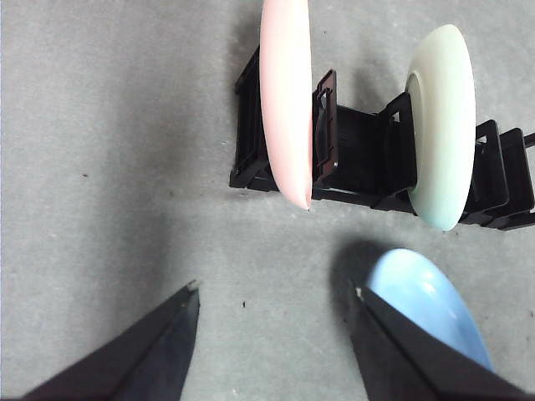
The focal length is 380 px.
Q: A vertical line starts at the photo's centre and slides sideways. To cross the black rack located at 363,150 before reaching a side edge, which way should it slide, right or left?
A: right
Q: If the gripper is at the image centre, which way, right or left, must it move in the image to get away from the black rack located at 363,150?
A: left
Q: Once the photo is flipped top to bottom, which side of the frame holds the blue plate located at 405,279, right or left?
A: right
